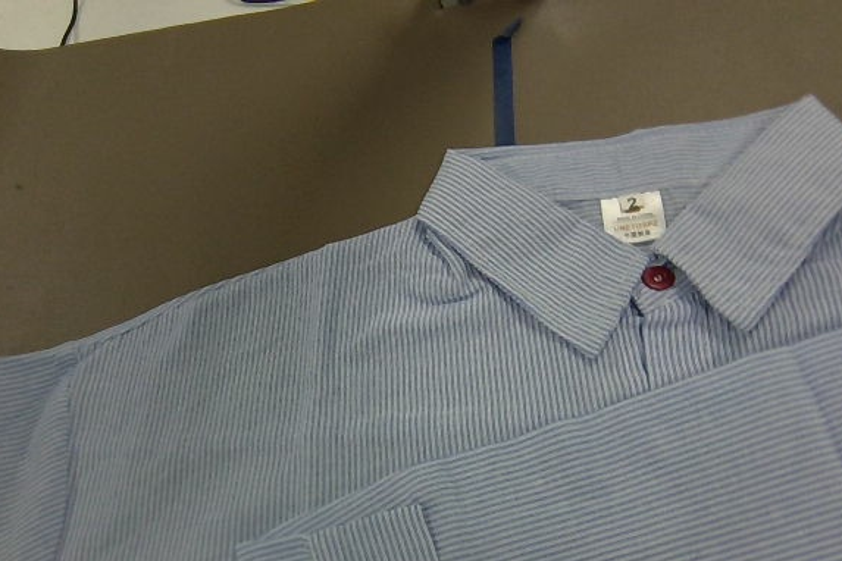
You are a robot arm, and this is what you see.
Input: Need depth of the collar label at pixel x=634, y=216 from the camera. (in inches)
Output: 11.8 in.
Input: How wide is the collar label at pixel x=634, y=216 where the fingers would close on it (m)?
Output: 0.025 m.
